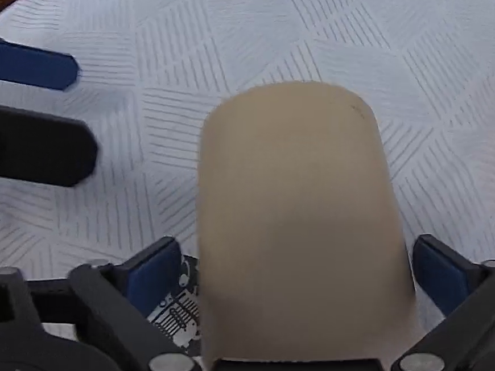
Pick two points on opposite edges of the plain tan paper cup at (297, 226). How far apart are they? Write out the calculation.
Physical span: about 6.1 cm
Endpoints: (196, 230), (402, 222)
Apparent span = sqrt((402 - 196)^2 + (230 - 222)^2) = 206 px
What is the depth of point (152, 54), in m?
0.262
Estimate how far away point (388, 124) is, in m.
0.234
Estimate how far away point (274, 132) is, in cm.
12.3
